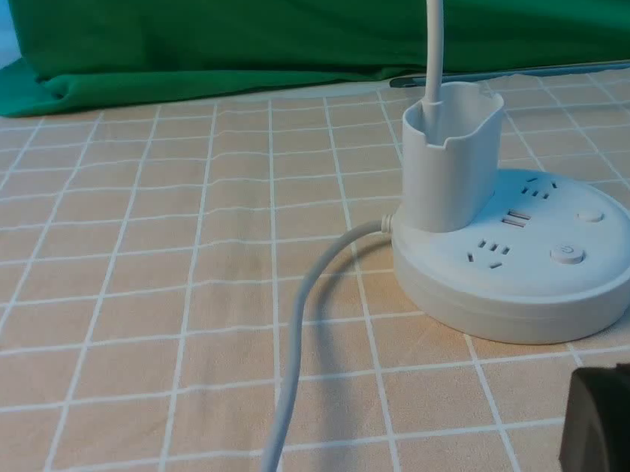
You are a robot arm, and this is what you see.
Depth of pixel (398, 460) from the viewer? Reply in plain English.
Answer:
Approximately 281 mm.
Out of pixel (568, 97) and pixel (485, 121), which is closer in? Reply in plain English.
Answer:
Going with pixel (485, 121).
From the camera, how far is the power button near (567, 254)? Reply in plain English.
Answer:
Close to 332 mm.
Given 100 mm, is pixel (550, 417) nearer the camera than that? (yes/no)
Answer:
No.
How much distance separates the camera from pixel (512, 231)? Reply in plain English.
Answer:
About 352 mm.
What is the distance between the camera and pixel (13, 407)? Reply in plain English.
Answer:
It's about 321 mm away.
